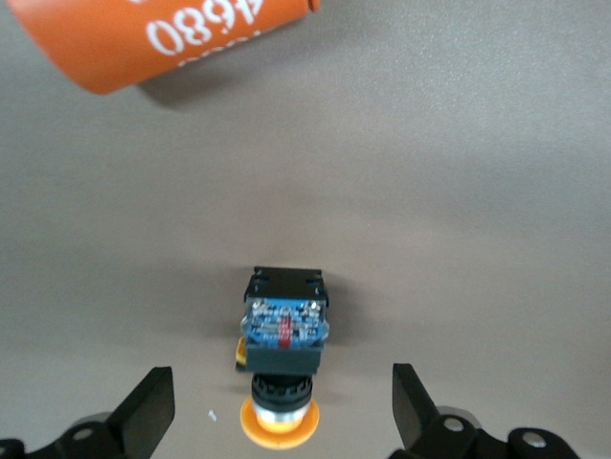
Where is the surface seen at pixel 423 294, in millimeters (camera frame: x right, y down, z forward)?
(58, 32, 182)

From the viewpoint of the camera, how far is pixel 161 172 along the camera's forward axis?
158 millimetres

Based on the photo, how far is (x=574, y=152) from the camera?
157 mm

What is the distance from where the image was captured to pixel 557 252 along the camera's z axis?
0.17 m

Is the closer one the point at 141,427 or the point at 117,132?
the point at 141,427

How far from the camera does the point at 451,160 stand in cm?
15.8

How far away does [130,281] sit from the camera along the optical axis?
176 millimetres

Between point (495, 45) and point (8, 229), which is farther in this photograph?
point (8, 229)

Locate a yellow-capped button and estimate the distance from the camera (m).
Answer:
(284, 330), 0.156 m

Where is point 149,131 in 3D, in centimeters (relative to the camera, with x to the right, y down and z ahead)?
(-6.4, -4.0, 15.2)

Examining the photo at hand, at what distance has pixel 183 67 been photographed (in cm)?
14.3

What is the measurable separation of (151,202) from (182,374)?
96 mm

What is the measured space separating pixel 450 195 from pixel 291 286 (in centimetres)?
8.1

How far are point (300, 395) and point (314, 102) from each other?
0.13m

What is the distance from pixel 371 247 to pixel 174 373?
0.406 feet

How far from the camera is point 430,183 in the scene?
0.16 m

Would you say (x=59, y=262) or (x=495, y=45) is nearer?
(x=495, y=45)

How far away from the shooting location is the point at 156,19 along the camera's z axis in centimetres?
10.4
